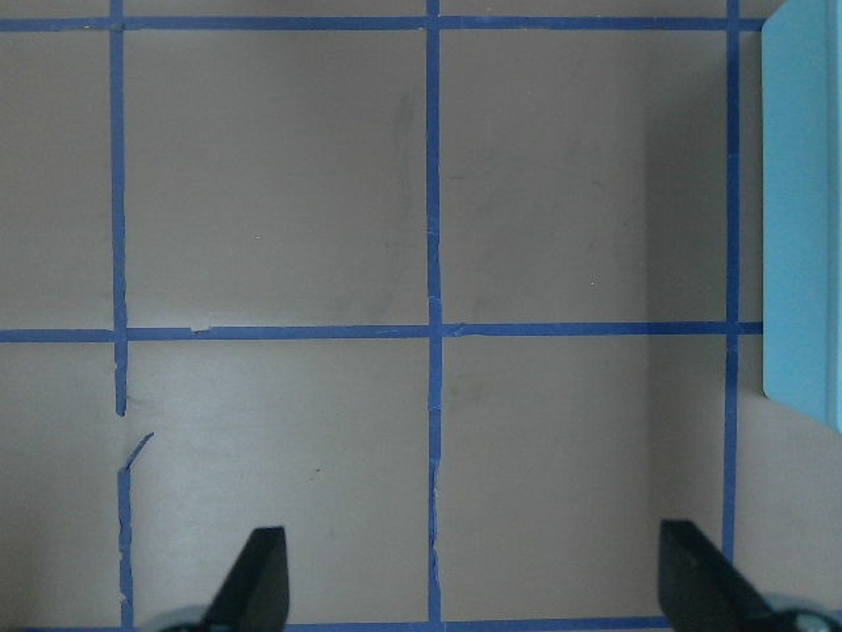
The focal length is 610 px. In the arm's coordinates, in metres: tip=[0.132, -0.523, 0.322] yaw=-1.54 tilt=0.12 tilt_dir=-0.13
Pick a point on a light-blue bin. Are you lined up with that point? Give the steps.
Light-blue bin: at (803, 277)
Spot straight below the gripper: (433, 397)
Gap right in the image ~ 0.263 m
Gap up in the image ~ 0.089 m
Image right, in the arm's axes = (cos(yaw), sin(yaw)) = (cos(-1.54), sin(-1.54)) = (0.031, -1.000)
Image up, in the arm's axes = (-sin(yaw), cos(yaw)) = (1.000, 0.031)
Move = gap right * image right + gap up * image up = 0.263 * (0.031, -1.000) + 0.089 * (1.000, 0.031) = (0.097, -0.260) m
New position = tip + move = (0.132, -0.523) + (0.097, -0.260) = (0.229, -0.783) m
Distance to move = sqrt(0.097**2 + (-0.260)**2) = 0.278 m
Lined up (within 0.02 m)? 0.278 >= 0.02, so no
